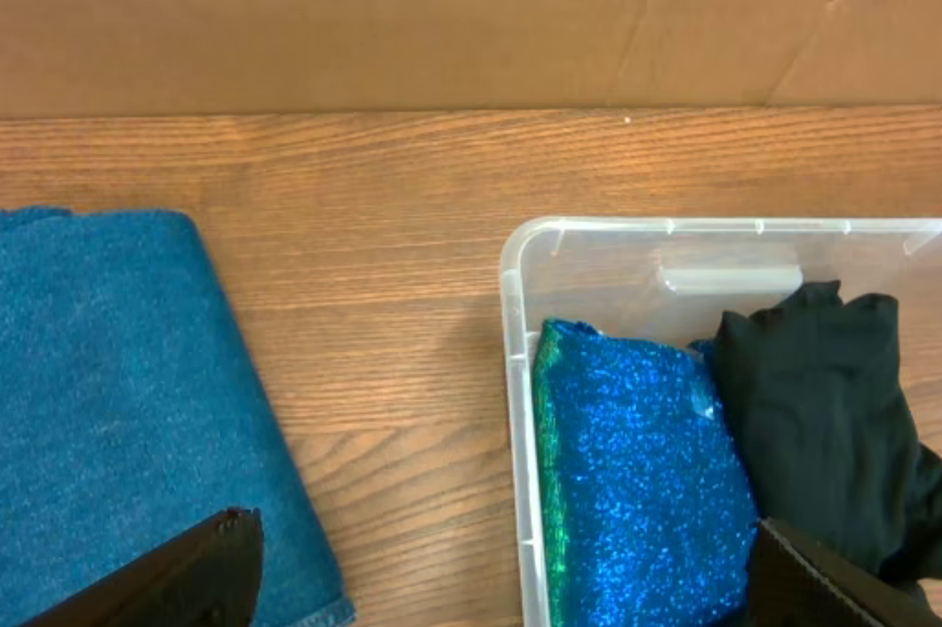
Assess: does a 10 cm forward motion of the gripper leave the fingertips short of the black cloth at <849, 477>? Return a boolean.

True

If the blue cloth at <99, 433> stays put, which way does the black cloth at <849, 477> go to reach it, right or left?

Left

